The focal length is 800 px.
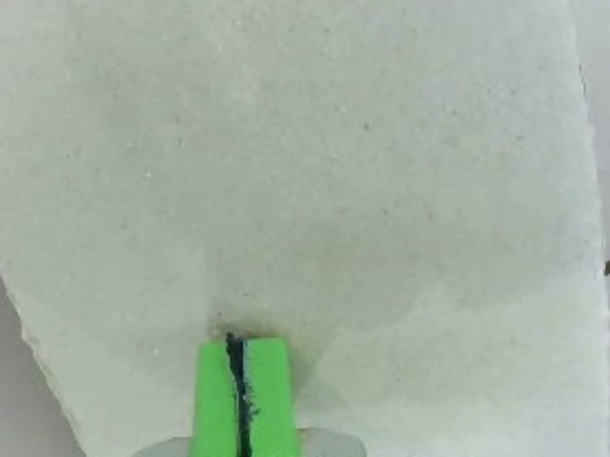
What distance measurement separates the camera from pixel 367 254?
0.144m

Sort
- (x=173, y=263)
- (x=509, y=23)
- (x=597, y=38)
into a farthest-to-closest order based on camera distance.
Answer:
(x=597, y=38)
(x=173, y=263)
(x=509, y=23)

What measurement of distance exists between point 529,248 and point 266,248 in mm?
48

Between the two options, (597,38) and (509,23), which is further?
(597,38)

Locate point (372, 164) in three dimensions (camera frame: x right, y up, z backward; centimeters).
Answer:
(1.2, 1.1, -13.6)

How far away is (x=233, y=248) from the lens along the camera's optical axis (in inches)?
5.69

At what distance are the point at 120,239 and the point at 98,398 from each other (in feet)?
0.126

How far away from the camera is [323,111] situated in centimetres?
13.3

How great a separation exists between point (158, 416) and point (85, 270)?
0.036 metres

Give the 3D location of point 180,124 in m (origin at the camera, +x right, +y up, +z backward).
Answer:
(-0.021, 0.018, -0.135)

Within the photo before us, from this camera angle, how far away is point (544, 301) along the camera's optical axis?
146 mm

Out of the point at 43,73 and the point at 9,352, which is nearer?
the point at 43,73

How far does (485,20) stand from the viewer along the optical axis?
125 mm

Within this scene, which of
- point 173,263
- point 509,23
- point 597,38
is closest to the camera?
point 509,23

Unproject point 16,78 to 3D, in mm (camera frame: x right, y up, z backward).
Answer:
(-51, 26, -133)

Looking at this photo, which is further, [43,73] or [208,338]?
[208,338]

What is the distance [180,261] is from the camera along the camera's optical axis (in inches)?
5.76

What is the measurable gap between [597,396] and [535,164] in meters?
0.054

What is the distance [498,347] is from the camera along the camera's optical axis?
0.151 meters

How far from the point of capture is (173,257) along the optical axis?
146 mm

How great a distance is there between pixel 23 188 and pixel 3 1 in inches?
1.40

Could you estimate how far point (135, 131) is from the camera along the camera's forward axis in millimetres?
136
